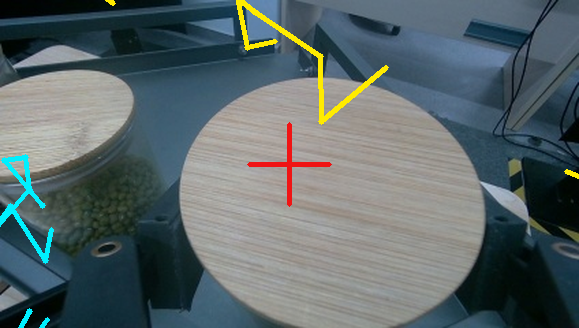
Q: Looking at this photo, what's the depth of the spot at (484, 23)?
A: 1.21 meters
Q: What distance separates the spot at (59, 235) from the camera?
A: 0.13 meters
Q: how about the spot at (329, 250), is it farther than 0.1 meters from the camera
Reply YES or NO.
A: NO
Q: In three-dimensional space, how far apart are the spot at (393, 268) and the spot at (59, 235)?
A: 0.14 meters
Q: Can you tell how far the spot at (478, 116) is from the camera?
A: 1.43 meters
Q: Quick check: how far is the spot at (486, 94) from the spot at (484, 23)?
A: 0.46 meters
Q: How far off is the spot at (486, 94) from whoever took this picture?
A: 1.54 meters
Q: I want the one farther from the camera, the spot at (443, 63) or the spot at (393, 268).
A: The spot at (443, 63)
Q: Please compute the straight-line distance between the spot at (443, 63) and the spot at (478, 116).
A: 0.45 meters
